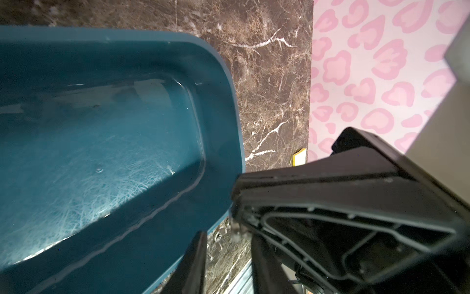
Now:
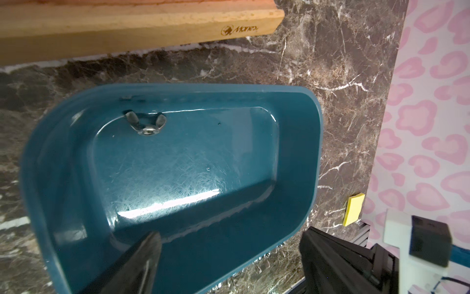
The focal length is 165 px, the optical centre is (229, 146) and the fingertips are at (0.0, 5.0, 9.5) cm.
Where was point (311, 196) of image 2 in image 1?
[240, 163]
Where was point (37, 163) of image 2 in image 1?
out of view
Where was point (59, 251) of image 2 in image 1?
out of view
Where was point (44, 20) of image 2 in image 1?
out of view
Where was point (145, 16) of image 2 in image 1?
out of view
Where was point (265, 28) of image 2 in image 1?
out of view
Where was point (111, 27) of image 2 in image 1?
out of view
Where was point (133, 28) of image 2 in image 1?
out of view
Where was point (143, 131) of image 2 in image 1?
out of view
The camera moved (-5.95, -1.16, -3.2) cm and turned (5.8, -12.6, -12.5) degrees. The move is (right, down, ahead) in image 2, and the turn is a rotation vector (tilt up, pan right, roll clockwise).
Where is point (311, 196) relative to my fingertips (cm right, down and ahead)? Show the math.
Match in image 1: (240, 163)
Lens distortion: small
With the camera's turn undone = (240, 163) rotated by (-5.8, 12.6, 12.5) degrees = (272, 187)
Disparity in x = 272 - 311 = -39 px
Pixels from centre = 272 - 229 = 43 px
Depth = (focal length * move right - pixels from centre * move ahead) / disparity = (165 * (-5.95) - 43 * (-3.2)) / (-39) = (-981.75 - (-137.6)) / (-39) = -844.15 / (-39) = 21.6 cm
Right of the camera ~ 10.7 cm
Down from the camera ~ 6.1 cm
From the fingertips = (right, down, depth) - fingertips = (10.7, 6.1, 21.6) - (0.0, 5.0, 9.5) = (10.7, 1.1, 12.1) cm
Would the fingertips close on that exact spot? no
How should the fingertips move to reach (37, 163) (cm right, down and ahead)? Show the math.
Match in image 1: out of view, so can't triangulate
Depth by eye ~ 8.1 cm
Right of the camera = (x - centre x) * depth / focal length = (37 - 229) * 8.1 / 165 = -9.4 cm
Down from the camera = (y - centre y) * depth / focal length = (163 - 146) * 8.1 / 165 = 0.8 cm
From the fingertips = (right, down, depth) - fingertips = (-9.4, 0.8, 8.1) - (0.0, 5.0, 9.5) = (-9.4, -4.2, -1.4) cm
Would the fingertips close on that exact spot? no
